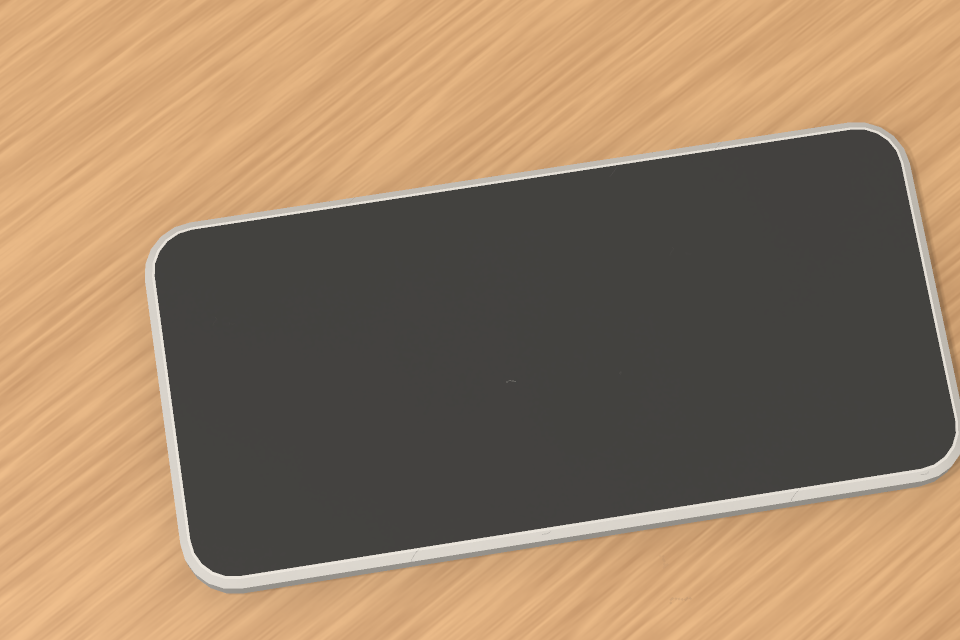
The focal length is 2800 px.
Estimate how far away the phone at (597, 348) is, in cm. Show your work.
Actual size ≈ 14.4 cm
Endpoints: (163, 416), (937, 296)
Apparent size = √((937 - 163)² + (416 - 296)²) = 783 px
Distance = focal length × actual size / apparent size = 2800 × 14.4 / 783 = 51.5 cm
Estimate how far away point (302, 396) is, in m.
0.51
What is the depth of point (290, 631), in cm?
50.8
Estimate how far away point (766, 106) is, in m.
0.54
